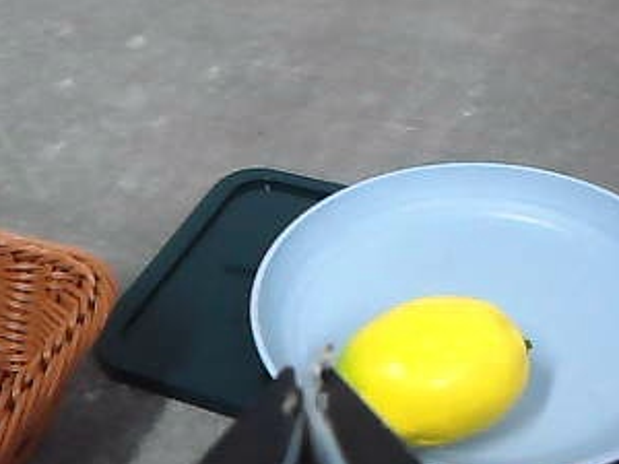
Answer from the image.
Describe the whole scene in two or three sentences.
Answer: A light blue round dish holding a yellow lemon-like fruit sits on a grey surface, overlapping a dark, flat, rounded rectangular object. Part of a brown woven basket shows at the left, and the dark tips of a gripper reach in from the bottom edge.
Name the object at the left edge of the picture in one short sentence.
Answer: It is a brown woven basket, only partly in view.
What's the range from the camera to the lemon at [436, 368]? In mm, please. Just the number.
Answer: 340
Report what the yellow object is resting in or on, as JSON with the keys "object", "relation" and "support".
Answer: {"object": "yellow fruit", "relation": "in", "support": "light blue plate"}
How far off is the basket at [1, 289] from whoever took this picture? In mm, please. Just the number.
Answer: 407
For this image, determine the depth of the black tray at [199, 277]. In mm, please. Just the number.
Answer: 464
